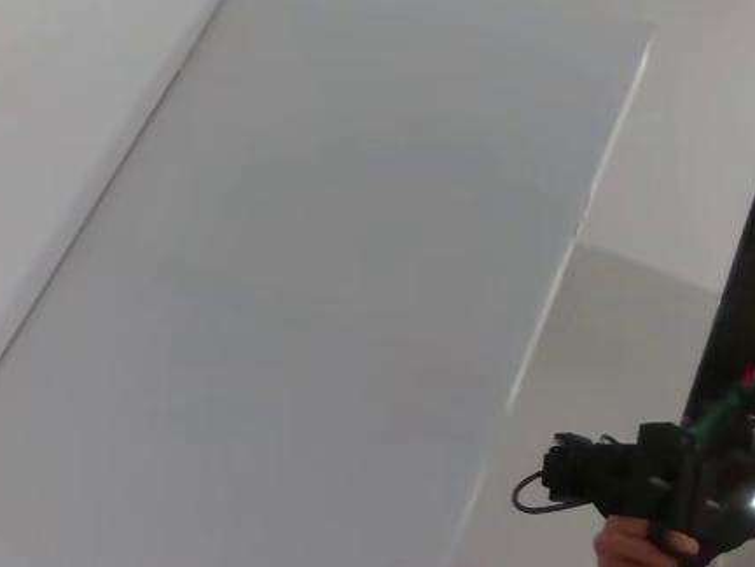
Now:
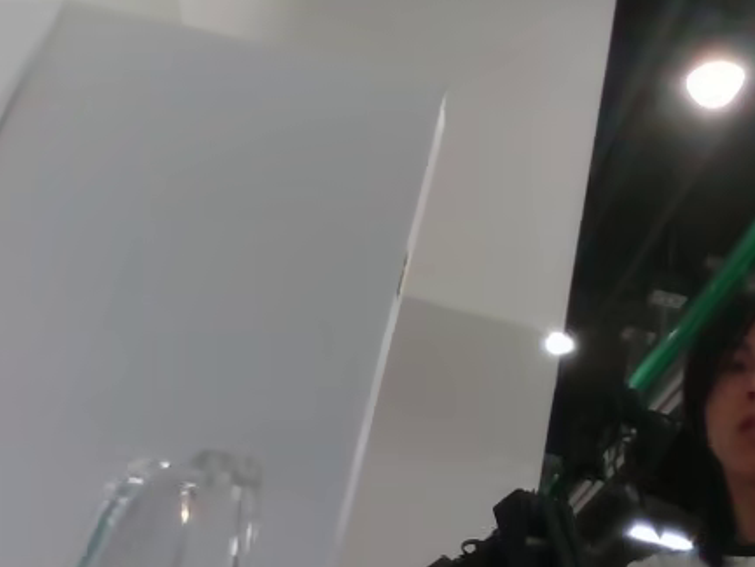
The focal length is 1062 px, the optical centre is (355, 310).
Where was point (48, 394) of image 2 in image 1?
[228, 289]
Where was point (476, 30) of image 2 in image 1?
out of view
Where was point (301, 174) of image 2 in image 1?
[493, 102]
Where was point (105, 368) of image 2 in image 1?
[283, 271]
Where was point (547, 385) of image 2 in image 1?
[699, 343]
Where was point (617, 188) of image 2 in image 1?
out of view
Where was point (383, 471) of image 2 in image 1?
[518, 404]
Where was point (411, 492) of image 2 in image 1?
[543, 429]
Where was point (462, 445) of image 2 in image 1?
[601, 390]
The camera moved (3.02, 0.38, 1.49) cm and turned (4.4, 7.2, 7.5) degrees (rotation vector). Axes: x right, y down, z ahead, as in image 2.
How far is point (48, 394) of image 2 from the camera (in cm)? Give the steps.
Match in image 1: (228, 289)
Lens distortion: small
Without the rotation = (228, 289) rotated by (-4.4, -7.2, -7.5) degrees = (93, 397)
Shift in x = 93 − 48 = 45 px
Pixels from centre = 93 − 355 = -262 px
Depth = (focal length × move right − pixels from centre × move ahead) ÷ shift = (1062 × 3.02 − (-262) × 1.49) ÷ 45 = (3207.24 − (-390.38)) ÷ 45 = 3597.62 ÷ 45 = 79.9 cm
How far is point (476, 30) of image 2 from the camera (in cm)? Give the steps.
Match in image 1: out of view, so can't triangulate
Estimated depth ≈ 223.8 cm
